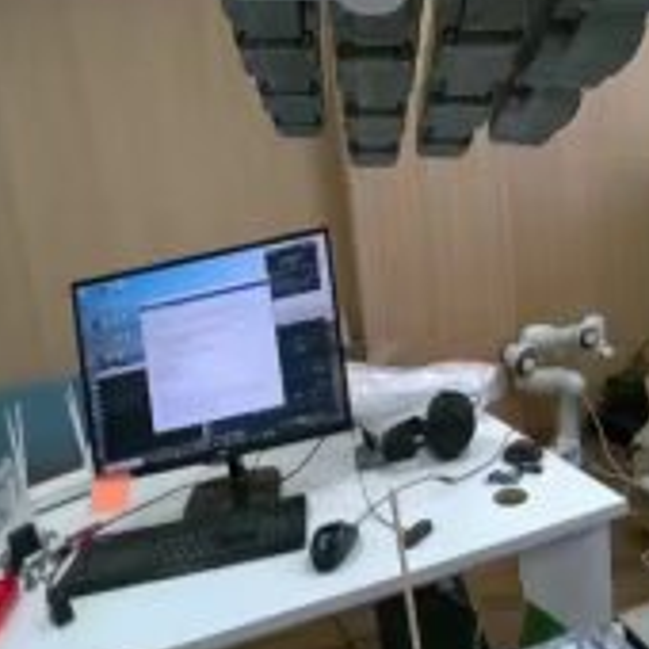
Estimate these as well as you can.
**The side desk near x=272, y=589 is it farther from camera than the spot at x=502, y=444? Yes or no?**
no

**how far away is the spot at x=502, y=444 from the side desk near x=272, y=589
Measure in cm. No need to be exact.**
About 56 cm apart.

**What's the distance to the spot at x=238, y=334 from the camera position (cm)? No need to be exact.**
It's 109 cm away.

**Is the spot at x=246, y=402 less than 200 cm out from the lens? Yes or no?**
yes

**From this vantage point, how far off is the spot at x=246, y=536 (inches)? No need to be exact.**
36 in, roughly.

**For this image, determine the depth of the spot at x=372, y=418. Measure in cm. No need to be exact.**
116 cm or so.

